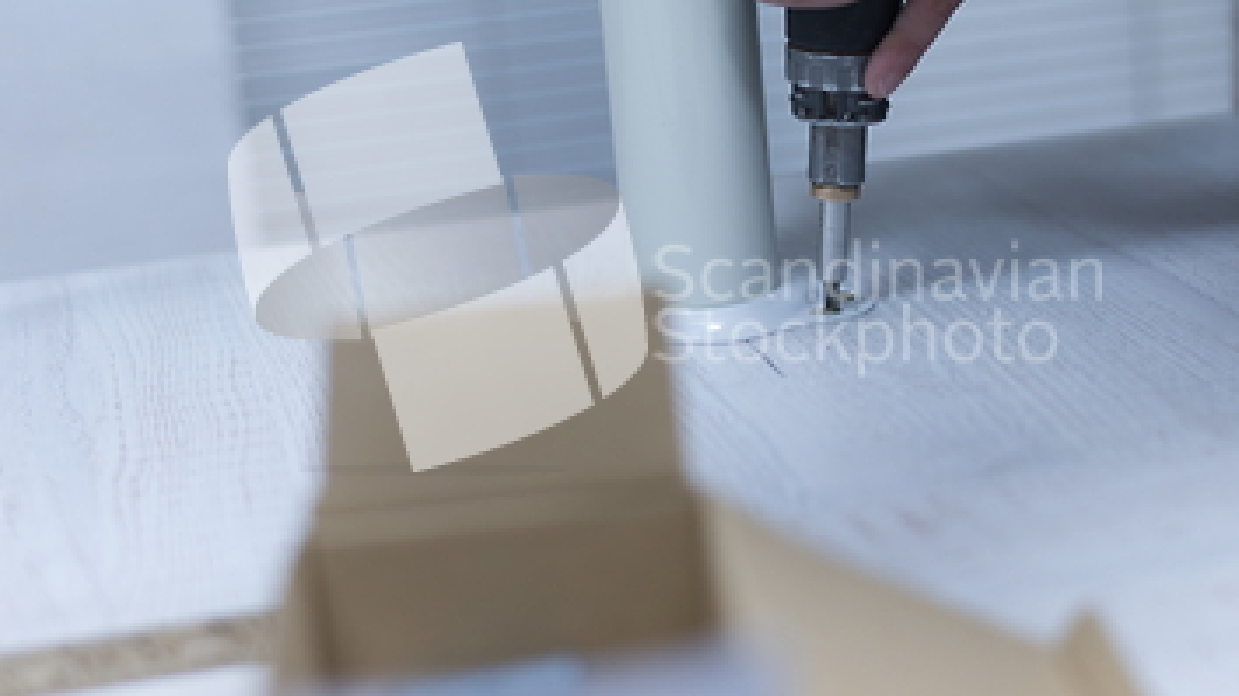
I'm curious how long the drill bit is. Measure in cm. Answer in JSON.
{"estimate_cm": 4.8}

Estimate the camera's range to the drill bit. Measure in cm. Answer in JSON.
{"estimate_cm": 81.8}

